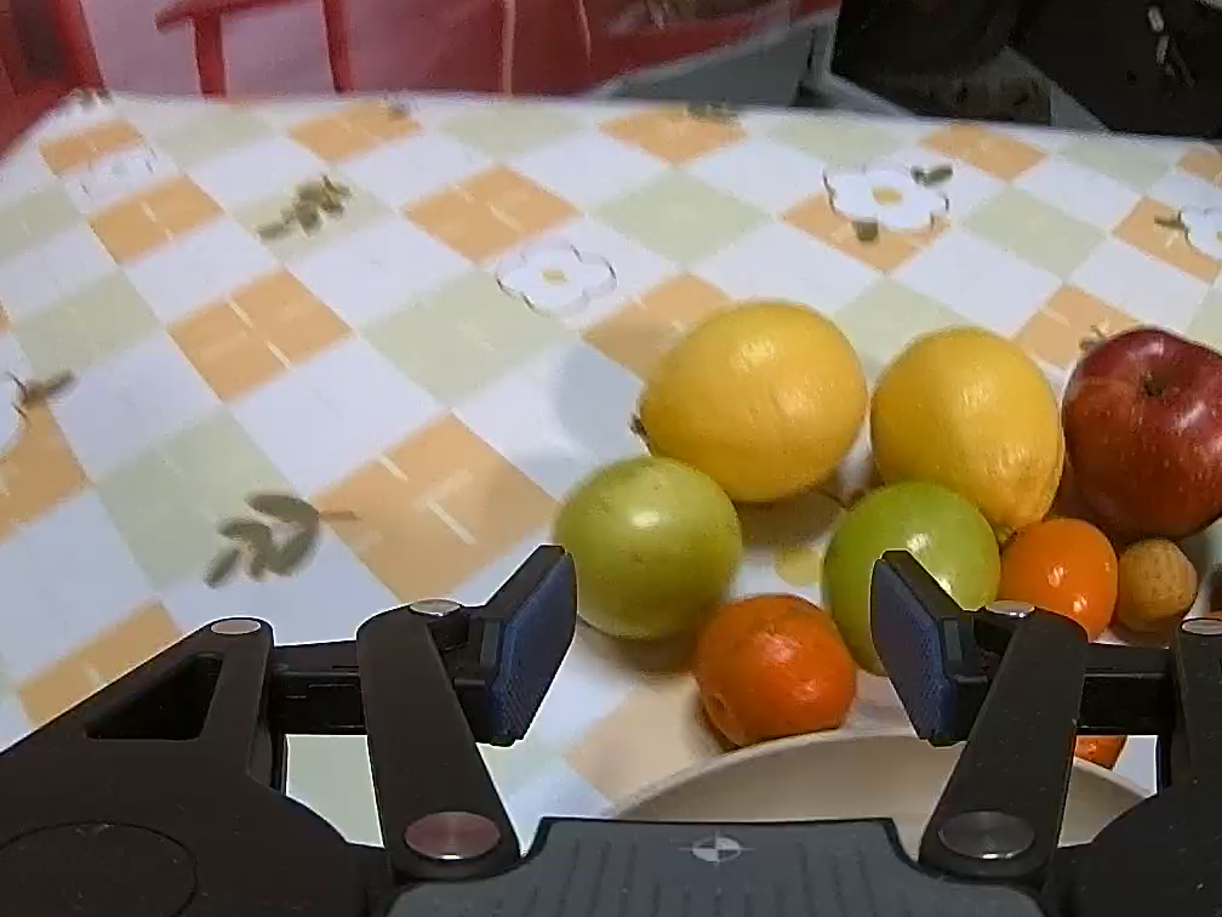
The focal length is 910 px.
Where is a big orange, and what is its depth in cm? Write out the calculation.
Location: (774, 670)
Edge pixels: (696, 680), (850, 652)
Apparent span = sqrt((850 - 696)^2 + (680 - 652)^2) = 157 px
True span: about 3.5 cm
Depth = focal length * true span / apparent span = 910 * 3.5 / 157 = 20.3 cm
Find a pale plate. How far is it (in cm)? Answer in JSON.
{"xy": [821, 774], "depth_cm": 18.1}
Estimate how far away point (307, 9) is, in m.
0.71
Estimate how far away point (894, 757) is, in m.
0.18
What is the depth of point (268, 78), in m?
0.72
